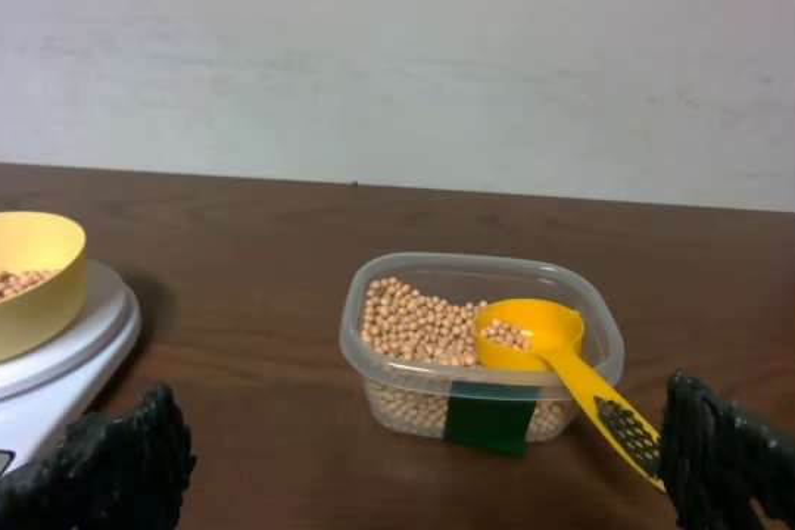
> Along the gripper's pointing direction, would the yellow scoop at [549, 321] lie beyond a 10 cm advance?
yes
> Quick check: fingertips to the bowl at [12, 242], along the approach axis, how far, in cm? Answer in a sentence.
Along the tool axis, the bowl at [12, 242] sits beyond the tool tip by 22.2 cm.
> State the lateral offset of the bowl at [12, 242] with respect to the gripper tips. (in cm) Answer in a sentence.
The left/right displacement of the bowl at [12, 242] relative to the tool tip is 27.1 cm to the left.
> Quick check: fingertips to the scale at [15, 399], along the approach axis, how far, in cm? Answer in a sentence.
The fingertips would draw even with the scale at [15, 399] after a forward move of 13.6 cm.
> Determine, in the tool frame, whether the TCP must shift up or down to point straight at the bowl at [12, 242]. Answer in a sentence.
In the gripper's frame, the vertical direction toward the bowl at [12, 242] is down.
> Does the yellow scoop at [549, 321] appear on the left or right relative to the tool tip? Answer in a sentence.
Relative to the end effector, the yellow scoop at [549, 321] falls on the right.
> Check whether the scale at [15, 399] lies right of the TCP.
no
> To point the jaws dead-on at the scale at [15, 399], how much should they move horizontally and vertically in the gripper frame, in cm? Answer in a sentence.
The in-plane displacement from the gripper axis to the scale at [15, 399] amounts to 22.3 cm to the left and 10.9 cm down.
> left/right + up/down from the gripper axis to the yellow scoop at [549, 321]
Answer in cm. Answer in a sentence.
To line the gripper up with the yellow scoop at [549, 321] in its own frame, it should move 8.5 cm to the right and 8.7 cm down.
